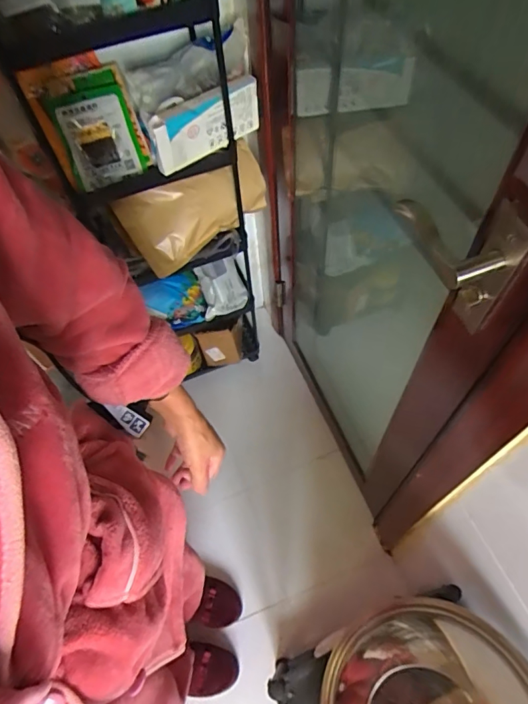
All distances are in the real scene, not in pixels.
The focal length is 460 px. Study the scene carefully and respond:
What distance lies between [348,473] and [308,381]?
306 millimetres

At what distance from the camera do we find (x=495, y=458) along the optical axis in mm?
541

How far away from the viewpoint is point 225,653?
1057 mm

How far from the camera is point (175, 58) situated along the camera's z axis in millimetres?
778

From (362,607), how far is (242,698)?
33.5cm

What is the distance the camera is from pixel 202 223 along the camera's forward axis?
951mm

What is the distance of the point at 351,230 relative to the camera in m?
1.24

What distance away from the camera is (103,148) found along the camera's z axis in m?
0.82

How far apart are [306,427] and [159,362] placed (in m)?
0.96

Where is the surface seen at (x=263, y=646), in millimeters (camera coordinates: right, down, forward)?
(-2, 693, 1076)

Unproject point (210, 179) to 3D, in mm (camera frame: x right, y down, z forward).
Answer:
(-108, -348, 925)

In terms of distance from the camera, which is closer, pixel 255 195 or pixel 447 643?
pixel 447 643

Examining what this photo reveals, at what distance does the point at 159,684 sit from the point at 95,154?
876 mm

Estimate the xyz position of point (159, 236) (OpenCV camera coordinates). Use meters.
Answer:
(-0.213, -0.235, 0.930)

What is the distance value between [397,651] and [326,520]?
572 millimetres

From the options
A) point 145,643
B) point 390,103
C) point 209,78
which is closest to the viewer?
point 145,643

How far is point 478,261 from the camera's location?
402mm

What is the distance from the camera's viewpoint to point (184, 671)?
2.786 ft

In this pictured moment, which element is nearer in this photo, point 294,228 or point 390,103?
point 390,103

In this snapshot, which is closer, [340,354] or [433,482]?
[433,482]

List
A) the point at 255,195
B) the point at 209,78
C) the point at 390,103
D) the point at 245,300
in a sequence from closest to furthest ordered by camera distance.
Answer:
the point at 209,78, the point at 390,103, the point at 255,195, the point at 245,300

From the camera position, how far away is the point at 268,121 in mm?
913

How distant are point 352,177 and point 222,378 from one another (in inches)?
28.18
